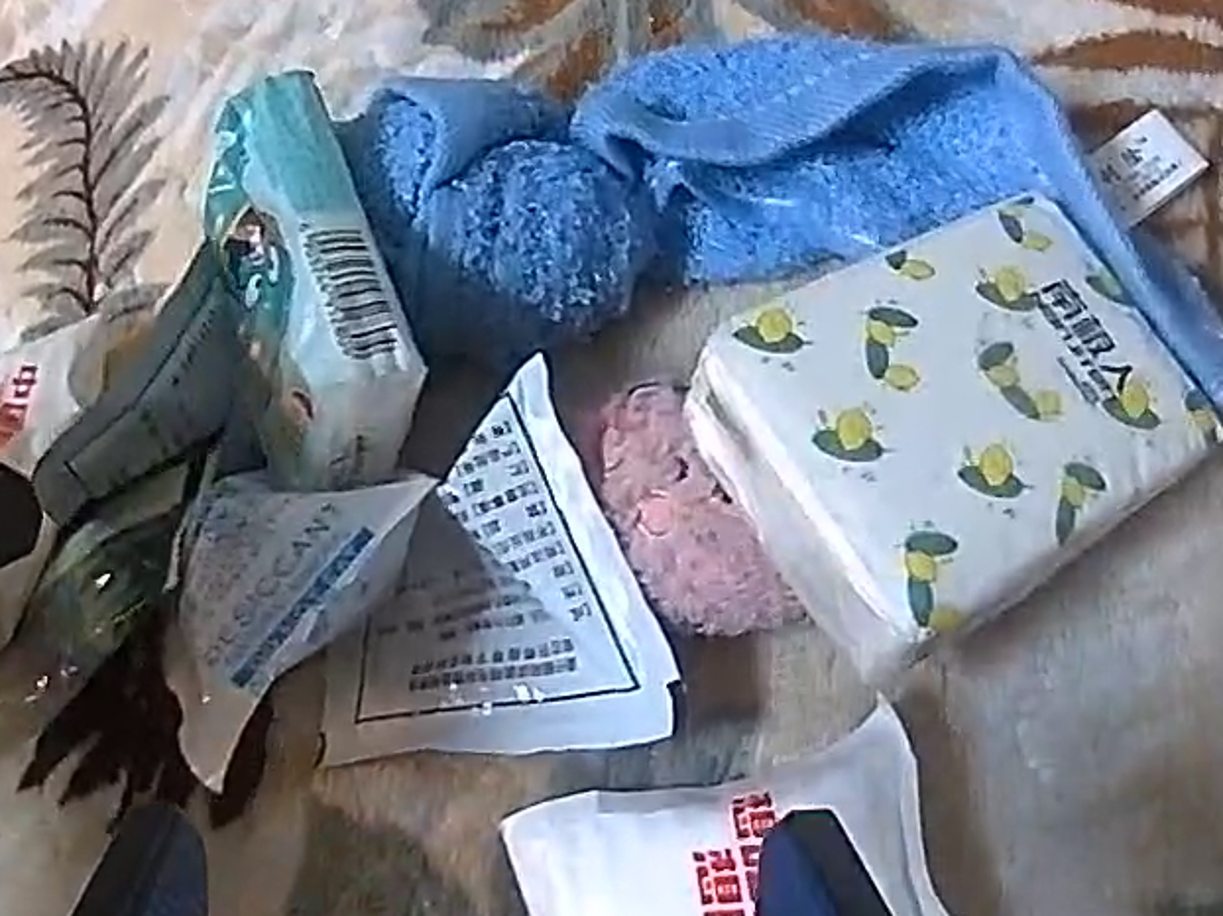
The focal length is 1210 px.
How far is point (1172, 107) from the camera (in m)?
0.199
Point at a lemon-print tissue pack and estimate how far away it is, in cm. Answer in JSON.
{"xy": [934, 419], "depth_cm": 16.4}
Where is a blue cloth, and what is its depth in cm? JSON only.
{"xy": [714, 162], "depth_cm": 22.4}
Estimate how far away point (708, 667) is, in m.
0.210
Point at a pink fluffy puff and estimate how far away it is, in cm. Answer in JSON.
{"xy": [693, 551], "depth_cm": 19.2}
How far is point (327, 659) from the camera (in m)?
0.248
